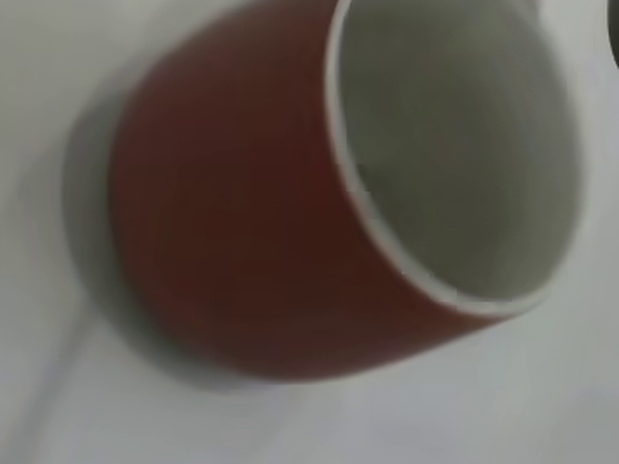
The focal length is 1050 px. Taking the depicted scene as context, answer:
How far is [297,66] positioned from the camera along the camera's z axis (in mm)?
203

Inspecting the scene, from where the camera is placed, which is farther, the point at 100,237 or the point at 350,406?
the point at 350,406

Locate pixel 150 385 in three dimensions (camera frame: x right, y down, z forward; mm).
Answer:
(-40, 39, 266)

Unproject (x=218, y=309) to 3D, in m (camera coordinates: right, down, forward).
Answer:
(-0.020, 0.017, 0.236)

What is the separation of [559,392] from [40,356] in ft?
0.62

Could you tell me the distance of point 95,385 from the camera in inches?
10.11

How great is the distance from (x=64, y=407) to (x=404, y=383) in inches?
4.35

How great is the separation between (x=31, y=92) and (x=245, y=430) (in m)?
0.10

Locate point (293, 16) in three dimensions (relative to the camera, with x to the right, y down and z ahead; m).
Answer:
(-0.003, -0.042, 0.208)

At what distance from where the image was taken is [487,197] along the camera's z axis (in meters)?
0.26

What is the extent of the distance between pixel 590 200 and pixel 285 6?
218 mm

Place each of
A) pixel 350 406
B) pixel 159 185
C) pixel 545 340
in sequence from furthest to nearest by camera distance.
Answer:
pixel 545 340 > pixel 350 406 > pixel 159 185

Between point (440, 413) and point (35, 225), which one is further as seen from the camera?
point (440, 413)

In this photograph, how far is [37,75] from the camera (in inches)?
10.40

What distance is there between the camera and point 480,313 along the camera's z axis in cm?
21.2

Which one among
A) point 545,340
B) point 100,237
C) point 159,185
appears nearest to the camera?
point 159,185

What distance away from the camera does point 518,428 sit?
34.8cm

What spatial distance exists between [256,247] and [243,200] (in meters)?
0.01

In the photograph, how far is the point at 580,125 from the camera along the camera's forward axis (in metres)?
0.25

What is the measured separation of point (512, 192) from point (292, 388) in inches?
3.37

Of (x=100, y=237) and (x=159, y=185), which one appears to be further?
(x=100, y=237)

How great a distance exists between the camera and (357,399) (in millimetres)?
307

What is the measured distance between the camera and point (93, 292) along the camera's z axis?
0.857 feet
